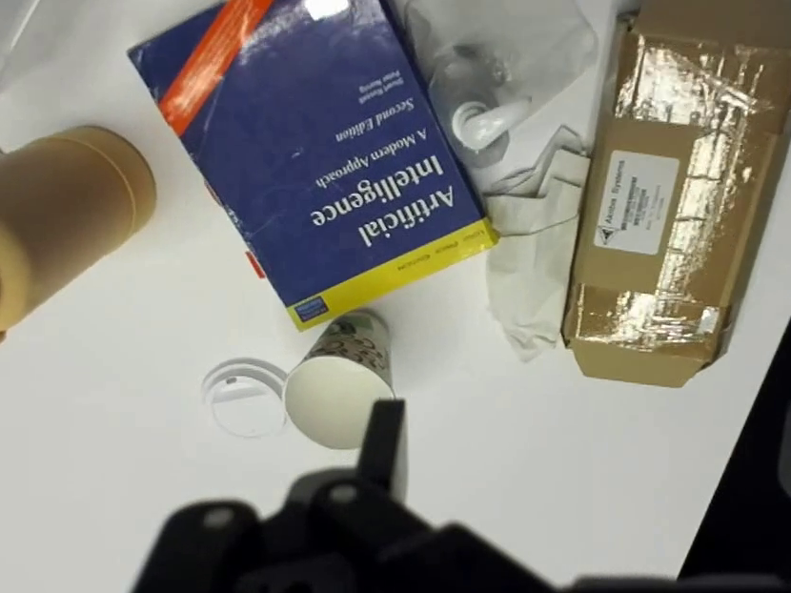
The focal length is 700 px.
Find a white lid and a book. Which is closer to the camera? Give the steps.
White lid: pixel (245, 401), depth ≈ 66.0 cm
Book: pixel (313, 156), depth ≈ 52.8 cm
Depths: 52.8 < 66.0
Closer: book
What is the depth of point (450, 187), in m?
0.54
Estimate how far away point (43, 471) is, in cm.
71.7
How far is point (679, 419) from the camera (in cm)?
70.6
